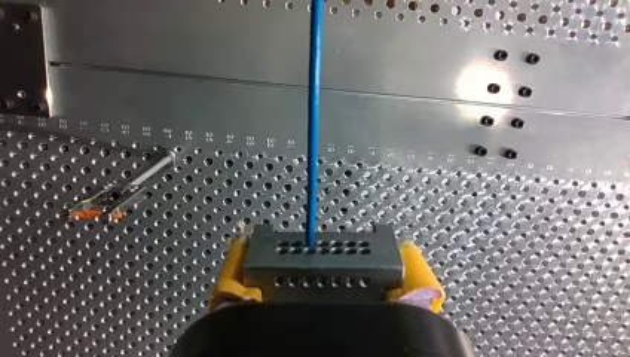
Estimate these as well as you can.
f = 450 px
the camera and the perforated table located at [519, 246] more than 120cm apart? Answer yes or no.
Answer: No
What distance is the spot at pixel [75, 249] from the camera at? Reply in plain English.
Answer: The depth is 47.2cm.
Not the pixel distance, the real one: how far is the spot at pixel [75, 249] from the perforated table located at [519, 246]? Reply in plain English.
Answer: It comes to 46.8cm.
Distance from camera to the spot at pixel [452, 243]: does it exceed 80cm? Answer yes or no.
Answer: No
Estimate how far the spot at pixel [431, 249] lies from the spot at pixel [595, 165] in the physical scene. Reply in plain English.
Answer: About 18.1cm, straight-line.
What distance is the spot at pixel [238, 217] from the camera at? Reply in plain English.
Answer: The spot at pixel [238, 217] sits about 46.3cm away.
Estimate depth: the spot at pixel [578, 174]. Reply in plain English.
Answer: About 45.2cm from the camera.
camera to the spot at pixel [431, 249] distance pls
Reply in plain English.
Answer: Roughly 47.6cm from the viewpoint.
